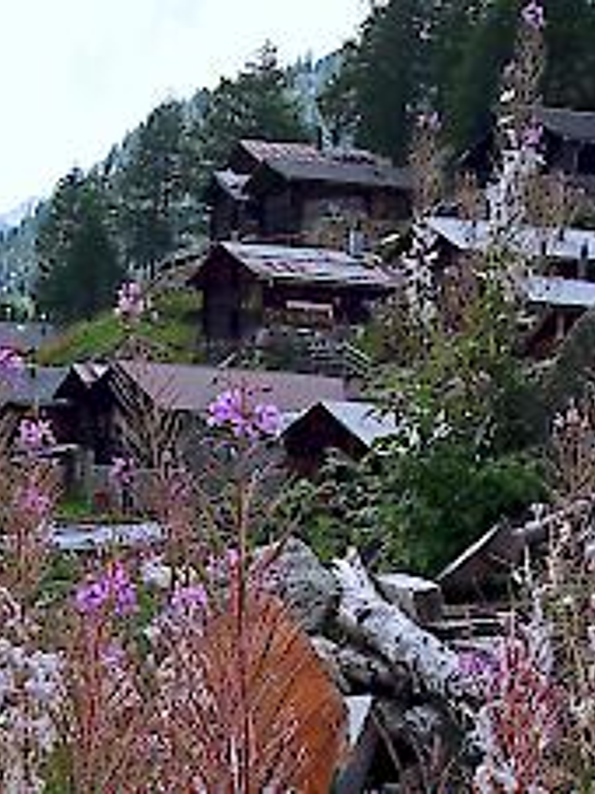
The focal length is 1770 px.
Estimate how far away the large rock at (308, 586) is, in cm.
602.3
